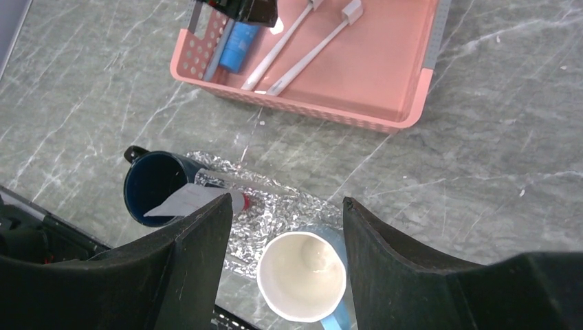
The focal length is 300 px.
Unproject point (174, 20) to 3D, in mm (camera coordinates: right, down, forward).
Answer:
(-195, -227, 471)

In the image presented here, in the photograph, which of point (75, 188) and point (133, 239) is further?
point (75, 188)

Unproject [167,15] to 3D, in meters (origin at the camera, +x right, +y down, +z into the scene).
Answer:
(-0.208, -0.238, 0.475)

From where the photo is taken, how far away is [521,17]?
35.8 centimetres

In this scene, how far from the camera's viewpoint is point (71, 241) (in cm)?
46.2

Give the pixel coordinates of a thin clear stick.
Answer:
[234,180]

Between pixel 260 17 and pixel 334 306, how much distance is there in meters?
0.280

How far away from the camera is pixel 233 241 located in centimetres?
40.9

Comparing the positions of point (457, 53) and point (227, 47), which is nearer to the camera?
point (457, 53)

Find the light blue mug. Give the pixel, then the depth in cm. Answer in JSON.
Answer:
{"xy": [302, 275], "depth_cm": 35.7}

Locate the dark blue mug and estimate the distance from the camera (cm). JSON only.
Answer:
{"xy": [154, 182], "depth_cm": 39.4}

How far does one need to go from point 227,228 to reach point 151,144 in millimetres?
377

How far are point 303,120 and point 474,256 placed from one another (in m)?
0.265

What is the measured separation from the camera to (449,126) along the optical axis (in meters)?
0.364

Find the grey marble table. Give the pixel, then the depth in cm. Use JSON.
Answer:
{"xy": [481, 172], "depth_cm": 35.1}

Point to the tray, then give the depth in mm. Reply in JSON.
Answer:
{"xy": [265, 230], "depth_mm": 400}

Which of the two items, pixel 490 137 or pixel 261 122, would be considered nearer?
pixel 490 137

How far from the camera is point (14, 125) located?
1.726 ft

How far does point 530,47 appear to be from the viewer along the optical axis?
35.3 cm

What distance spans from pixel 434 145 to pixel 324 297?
0.222 m

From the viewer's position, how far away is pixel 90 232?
1.528ft

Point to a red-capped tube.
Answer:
[195,200]

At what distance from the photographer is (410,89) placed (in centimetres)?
36.6
